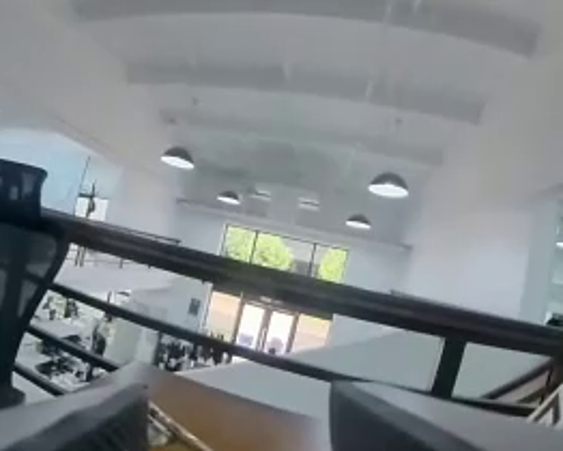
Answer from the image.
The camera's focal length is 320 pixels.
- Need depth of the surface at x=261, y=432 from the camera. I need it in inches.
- about 20.6 inches
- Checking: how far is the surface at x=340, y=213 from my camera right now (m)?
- about 6.151 meters
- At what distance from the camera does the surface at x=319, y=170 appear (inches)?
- about 242.3 inches
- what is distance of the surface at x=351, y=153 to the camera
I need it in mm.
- about 5605 millimeters
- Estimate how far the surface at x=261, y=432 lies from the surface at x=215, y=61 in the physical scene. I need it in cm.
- about 476.2 centimeters
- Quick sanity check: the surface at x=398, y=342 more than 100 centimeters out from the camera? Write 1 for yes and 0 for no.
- 1
